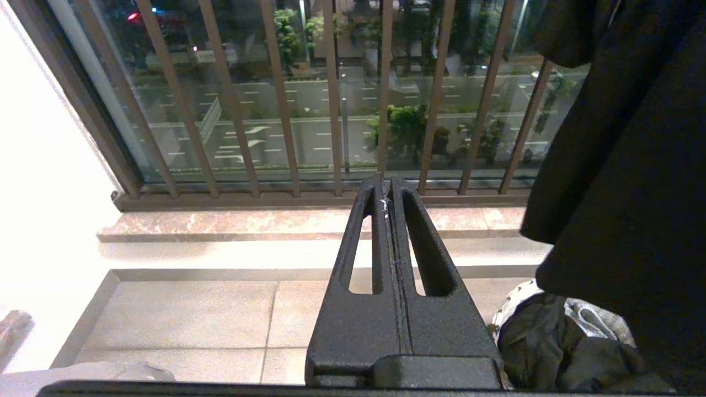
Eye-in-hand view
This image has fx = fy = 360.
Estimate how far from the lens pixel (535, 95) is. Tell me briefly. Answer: Estimated at 89.8 cm.
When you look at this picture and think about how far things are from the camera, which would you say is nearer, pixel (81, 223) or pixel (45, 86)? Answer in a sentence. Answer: Pixel (45, 86) is nearer.
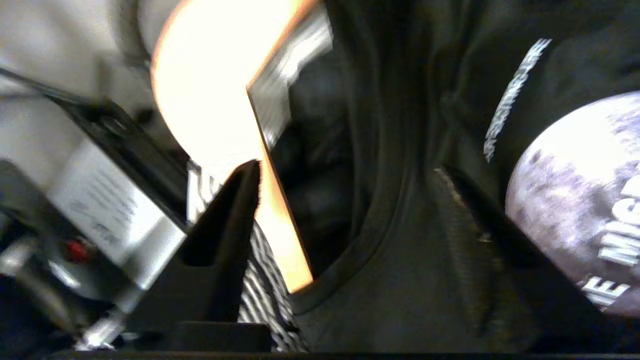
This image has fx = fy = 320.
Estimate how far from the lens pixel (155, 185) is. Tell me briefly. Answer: Estimated at 36.9 cm.
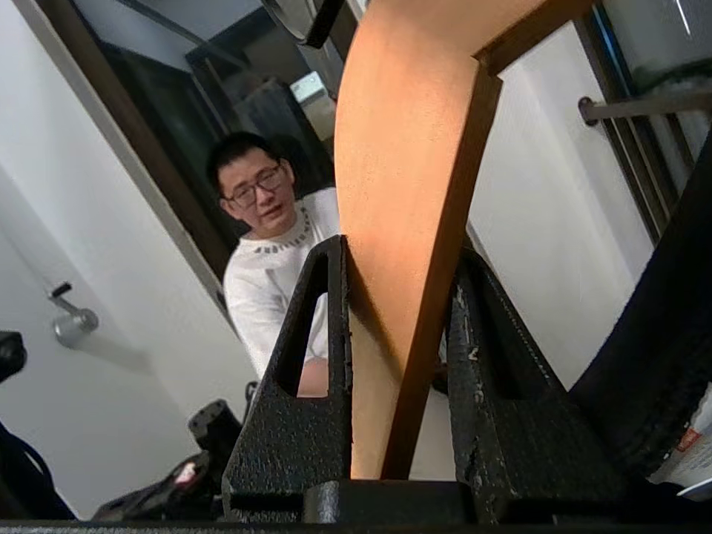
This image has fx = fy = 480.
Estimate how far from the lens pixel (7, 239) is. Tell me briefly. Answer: Estimated at 121.3 cm.
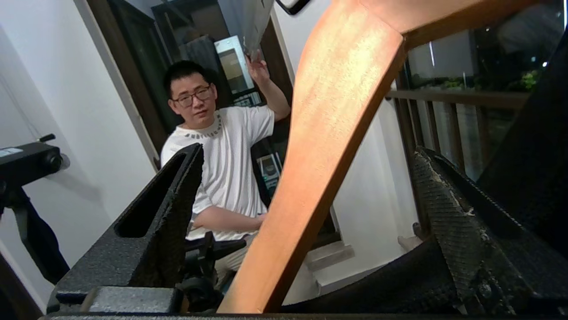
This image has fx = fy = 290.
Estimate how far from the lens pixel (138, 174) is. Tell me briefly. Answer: Estimated at 139.1 cm.
